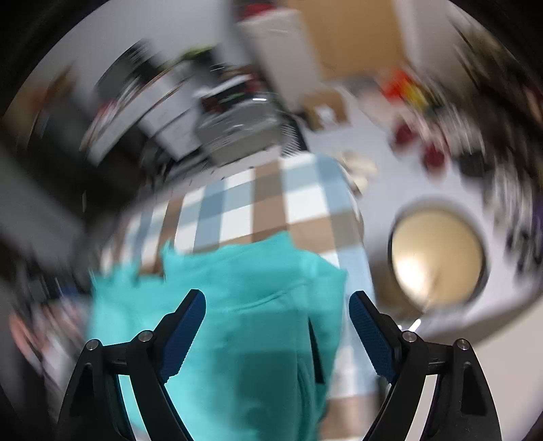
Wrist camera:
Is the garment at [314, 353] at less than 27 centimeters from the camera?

yes

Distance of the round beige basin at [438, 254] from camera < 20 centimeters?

no

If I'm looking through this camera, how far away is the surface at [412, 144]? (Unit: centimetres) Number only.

74.7

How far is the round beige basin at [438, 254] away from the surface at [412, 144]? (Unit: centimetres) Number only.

67.6

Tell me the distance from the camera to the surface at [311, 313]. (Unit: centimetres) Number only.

19.1

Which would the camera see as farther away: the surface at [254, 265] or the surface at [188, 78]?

surface at [188, 78]

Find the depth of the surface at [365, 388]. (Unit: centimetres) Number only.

16.7

